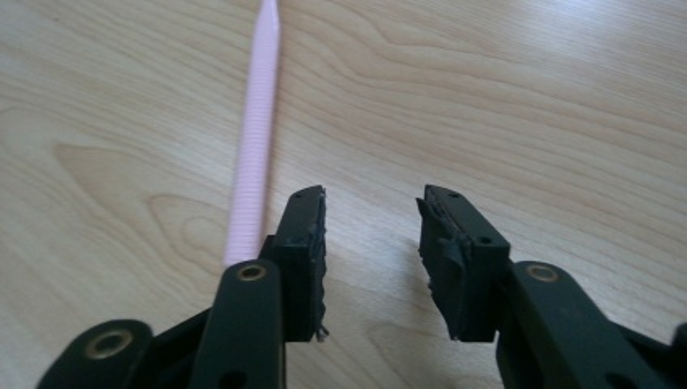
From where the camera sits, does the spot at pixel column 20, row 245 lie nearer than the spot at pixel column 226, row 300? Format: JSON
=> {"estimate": false}
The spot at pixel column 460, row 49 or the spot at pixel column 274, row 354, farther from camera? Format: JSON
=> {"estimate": "spot at pixel column 460, row 49"}
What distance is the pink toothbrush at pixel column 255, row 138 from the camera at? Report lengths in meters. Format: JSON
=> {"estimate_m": 0.147}
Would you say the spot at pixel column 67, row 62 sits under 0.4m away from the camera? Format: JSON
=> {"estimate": true}
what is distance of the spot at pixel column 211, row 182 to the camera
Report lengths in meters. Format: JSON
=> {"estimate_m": 0.143}
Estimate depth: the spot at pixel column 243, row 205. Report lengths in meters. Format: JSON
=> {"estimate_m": 0.133}
